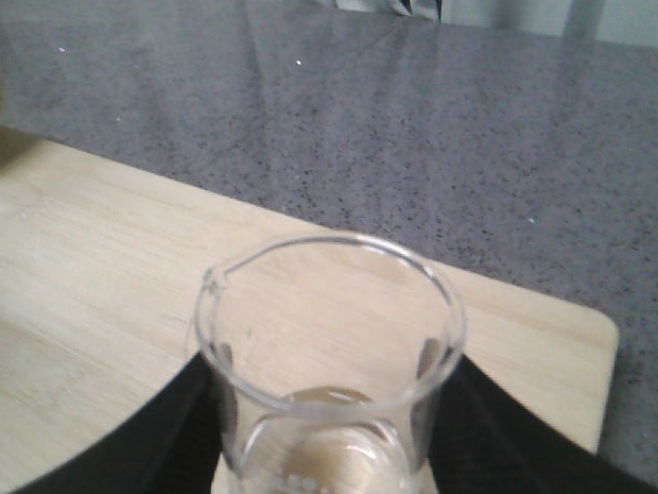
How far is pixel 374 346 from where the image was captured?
0.13 m

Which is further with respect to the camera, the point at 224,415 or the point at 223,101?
the point at 223,101

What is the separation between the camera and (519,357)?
161 millimetres

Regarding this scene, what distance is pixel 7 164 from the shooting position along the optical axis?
27.1 cm

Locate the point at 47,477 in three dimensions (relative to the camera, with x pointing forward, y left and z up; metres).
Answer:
(0.069, 0.037, -0.030)

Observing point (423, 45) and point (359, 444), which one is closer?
point (359, 444)

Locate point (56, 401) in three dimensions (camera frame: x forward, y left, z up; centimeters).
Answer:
(16.0, 8.3, -4.7)

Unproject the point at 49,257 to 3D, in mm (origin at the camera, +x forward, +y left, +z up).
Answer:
(213, 113, -4)

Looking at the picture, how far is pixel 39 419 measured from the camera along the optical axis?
0.15m

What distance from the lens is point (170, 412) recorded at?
0.279 ft

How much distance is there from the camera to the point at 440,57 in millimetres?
406

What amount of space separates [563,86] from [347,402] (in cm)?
30.6

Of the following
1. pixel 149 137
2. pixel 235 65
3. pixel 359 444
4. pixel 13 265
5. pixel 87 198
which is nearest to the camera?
pixel 359 444

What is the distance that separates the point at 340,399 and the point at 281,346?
0.82 inches

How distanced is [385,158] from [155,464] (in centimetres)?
24.3

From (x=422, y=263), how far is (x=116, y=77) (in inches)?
14.78

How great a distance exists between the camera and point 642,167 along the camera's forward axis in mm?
273

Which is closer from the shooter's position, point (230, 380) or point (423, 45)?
point (230, 380)

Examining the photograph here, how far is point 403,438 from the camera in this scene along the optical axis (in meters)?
0.10

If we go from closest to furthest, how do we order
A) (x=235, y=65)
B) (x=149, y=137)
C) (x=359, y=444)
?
(x=359, y=444) → (x=149, y=137) → (x=235, y=65)

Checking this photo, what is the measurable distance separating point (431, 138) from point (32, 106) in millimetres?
281

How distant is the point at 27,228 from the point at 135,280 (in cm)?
6.7

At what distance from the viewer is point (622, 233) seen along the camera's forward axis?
232mm
